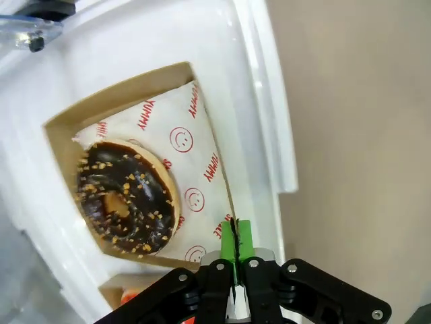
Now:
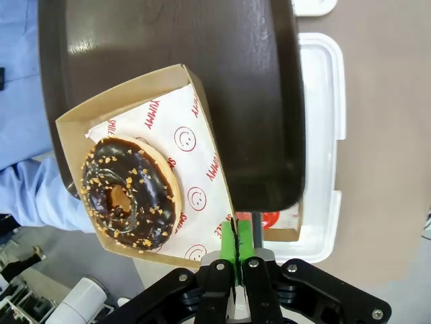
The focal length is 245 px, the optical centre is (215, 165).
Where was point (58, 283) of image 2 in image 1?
out of view
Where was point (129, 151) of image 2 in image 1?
moved
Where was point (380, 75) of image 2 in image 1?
[355, 30]
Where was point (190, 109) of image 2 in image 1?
moved
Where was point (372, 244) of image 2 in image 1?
hidden
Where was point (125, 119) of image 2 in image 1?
moved
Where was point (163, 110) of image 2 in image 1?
moved
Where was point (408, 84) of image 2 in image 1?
[409, 43]
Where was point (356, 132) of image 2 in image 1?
[321, 163]
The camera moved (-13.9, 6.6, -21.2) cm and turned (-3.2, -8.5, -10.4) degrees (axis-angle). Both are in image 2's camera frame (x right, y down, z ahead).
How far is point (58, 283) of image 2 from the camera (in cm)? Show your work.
Same point in image 1: out of view, so can't triangulate
Estimated depth ≈ 284.9 cm
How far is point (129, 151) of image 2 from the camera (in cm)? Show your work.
Same point in image 1: it moved, so can't triangulate
Estimated depth ≈ 15.2 cm
